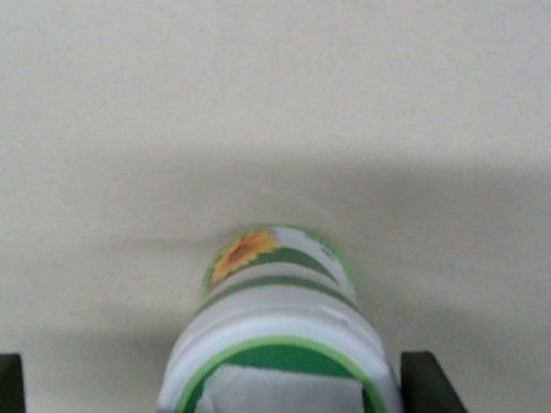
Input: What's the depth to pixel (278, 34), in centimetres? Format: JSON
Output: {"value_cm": 20.2}
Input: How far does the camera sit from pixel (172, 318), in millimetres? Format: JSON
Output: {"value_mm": 223}
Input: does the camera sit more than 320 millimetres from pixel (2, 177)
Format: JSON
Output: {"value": false}
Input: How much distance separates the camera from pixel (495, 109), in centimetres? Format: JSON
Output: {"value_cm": 20.9}
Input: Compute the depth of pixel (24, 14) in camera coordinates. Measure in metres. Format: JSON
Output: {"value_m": 0.199}
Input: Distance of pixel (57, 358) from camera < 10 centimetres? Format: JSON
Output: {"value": false}
